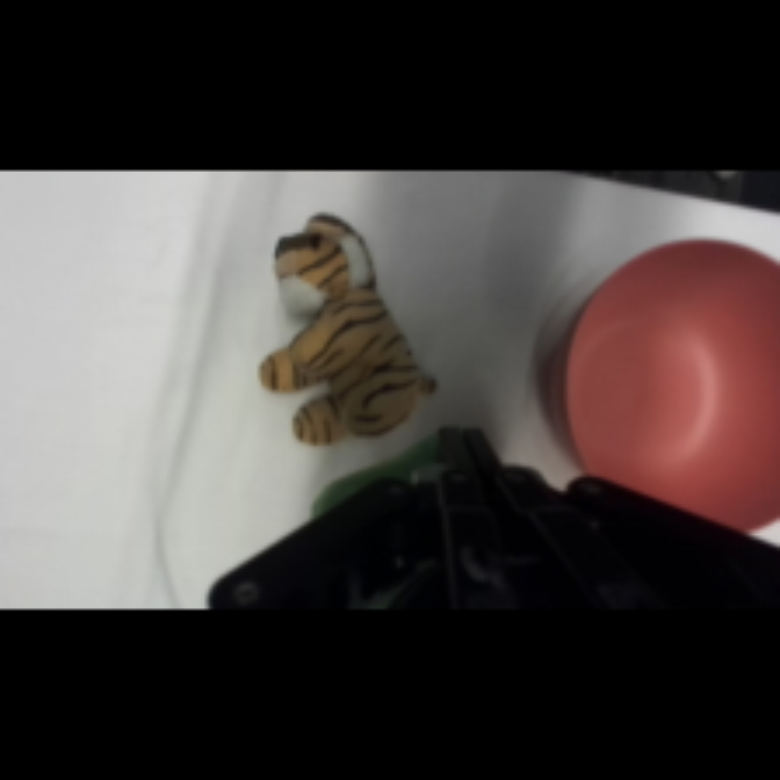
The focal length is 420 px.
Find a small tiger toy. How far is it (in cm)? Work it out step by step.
Pixel: (342, 339)
Opposite edges: (279, 245), (375, 438)
Size in pixels = sqrt((375 - 279)^2 + (438 - 245)^2) = 216 px
Physical size: about 12.7 cm
Depth = focal length * physical size / size in pixels = 420 * 12.7 / 216 = 24.7 cm
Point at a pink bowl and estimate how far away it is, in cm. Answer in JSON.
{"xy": [670, 388], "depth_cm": 31.1}
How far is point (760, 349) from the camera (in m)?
0.284
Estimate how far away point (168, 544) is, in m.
0.285
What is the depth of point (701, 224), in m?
0.314
